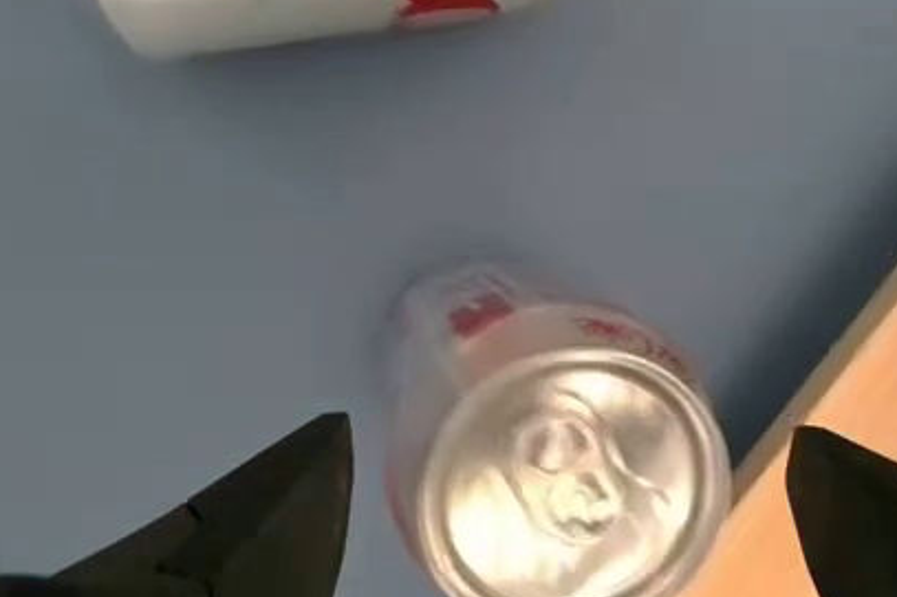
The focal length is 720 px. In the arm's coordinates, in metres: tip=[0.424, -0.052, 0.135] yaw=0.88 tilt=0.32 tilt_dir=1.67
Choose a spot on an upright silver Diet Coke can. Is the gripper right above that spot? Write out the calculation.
Upright silver Diet Coke can: pixel (558, 487)
Spot straight below the gripper: (547, 431)
Error right in the picture: about 0.002 m
Error up in the picture: about -0.010 m
Picture right, in the arm's axes = (cos(yaw), sin(yaw)) = (cos(0.88), sin(0.88)) = (0.637, 0.771)
Picture up, in the arm's axes = (-sin(yaw), cos(yaw)) = (-0.771, 0.637)
Move = error right * picture right + error up * picture up = 0.002 * (0.637, 0.771) + (-0.010) * (-0.771, 0.637) = (0.009, -0.005) m
New position = tip + move = (0.424, -0.052) + (0.009, -0.005) = (0.433, -0.057) m
Distance to move = sqrt(0.009^2 + (-0.005)^2) = 0.010 m
Lined up (within 0.02 m)? 0.010 < 0.02, so yes
